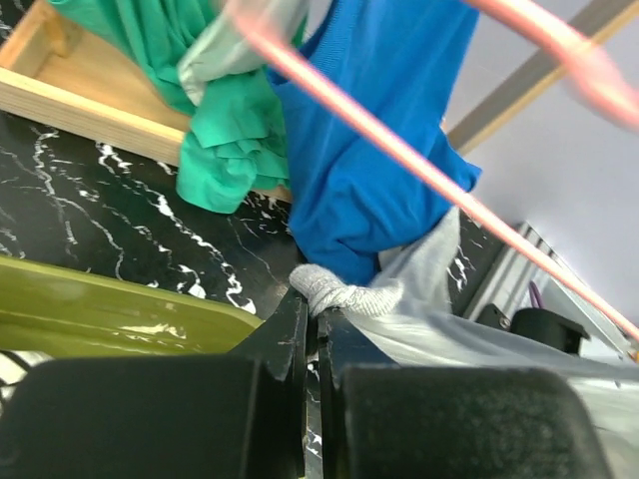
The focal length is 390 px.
Check whether pixel x=172, y=175 lies at a greater depth than pixel x=405, y=64. Answer in JSON. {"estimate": true}
Check whether pixel x=16, y=139 lies at a greater depth than pixel x=624, y=63. Answer in JSON. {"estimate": false}
Check whether pixel x=372, y=55 lies at a greater depth than pixel x=117, y=201. Answer in JSON. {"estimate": false}
Next, the distance between pixel x=405, y=64 and pixel x=372, y=55. Measure in mm. Answer in JSON. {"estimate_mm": 83}
